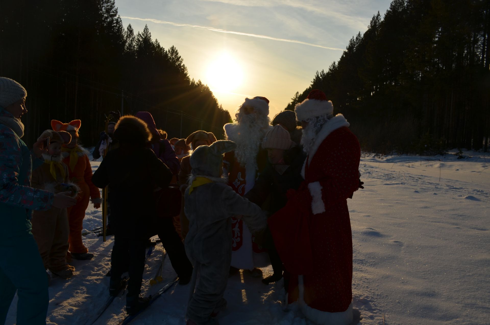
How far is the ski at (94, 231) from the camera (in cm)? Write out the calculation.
Endpoints: (82, 232), (102, 231)
Real size ~ 33.9 cm
Size in pixels = sqrt((102 - 82)**2 + (232 - 231)**2) = 20 px
Focal length ~ 300 px
Distance from the camera = focal length * real size / size in pixels = 300 * 33.9 / 20 = 508.5 cm
